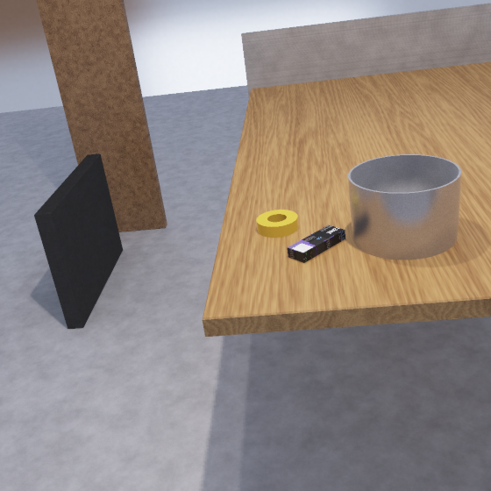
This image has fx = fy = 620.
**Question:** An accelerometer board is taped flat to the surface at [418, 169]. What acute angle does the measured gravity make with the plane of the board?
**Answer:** 1°.

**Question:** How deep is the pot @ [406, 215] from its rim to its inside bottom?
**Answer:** 9.9 centimeters.

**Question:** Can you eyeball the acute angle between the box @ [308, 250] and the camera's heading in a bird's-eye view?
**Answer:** 51°.

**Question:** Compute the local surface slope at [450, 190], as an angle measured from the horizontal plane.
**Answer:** 90°.

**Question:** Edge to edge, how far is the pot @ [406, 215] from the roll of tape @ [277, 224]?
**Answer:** 9.3 centimeters.

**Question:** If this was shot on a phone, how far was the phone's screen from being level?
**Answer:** 64°.

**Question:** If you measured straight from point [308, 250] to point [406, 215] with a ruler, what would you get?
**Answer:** 14.9 centimeters.

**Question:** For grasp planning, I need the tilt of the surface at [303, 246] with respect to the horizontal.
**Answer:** 1°.

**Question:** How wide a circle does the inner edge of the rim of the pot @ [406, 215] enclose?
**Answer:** 15.2 centimeters.

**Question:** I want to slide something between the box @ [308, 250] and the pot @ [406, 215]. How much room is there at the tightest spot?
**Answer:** 1.1 centimeters.

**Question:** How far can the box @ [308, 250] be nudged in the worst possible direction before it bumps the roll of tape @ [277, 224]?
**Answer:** 5.2 centimeters.

